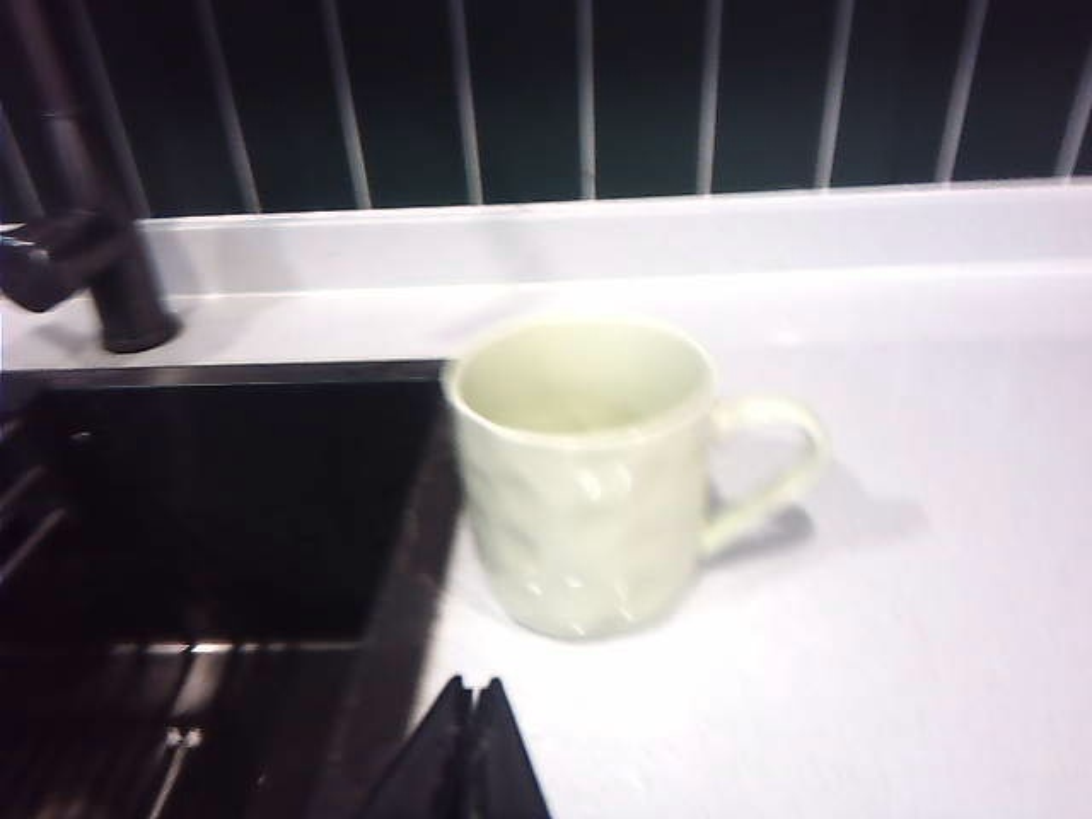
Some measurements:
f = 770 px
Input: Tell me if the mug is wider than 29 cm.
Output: No.
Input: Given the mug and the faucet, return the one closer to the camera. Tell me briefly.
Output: The nearer one is the mug.
